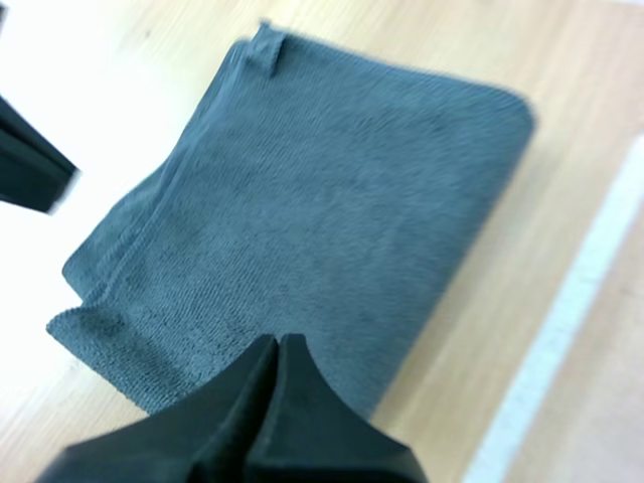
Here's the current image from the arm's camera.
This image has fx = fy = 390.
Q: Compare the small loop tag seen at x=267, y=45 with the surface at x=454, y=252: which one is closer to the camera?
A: The surface at x=454, y=252.
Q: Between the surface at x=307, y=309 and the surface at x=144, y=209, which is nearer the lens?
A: The surface at x=307, y=309.
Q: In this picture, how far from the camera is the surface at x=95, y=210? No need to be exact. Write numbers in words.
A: Twenty-four centimetres.
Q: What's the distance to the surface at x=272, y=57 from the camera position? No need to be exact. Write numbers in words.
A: Twenty-one centimetres.
